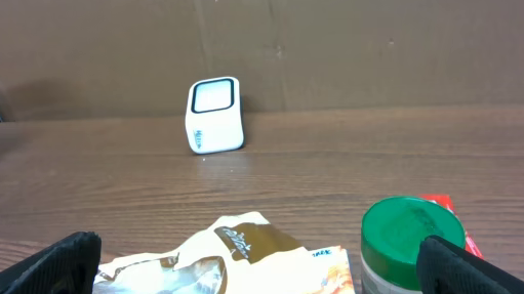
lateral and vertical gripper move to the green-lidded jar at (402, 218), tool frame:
9.8 cm to the right, 8.0 cm down
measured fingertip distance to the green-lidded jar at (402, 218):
16.8 cm
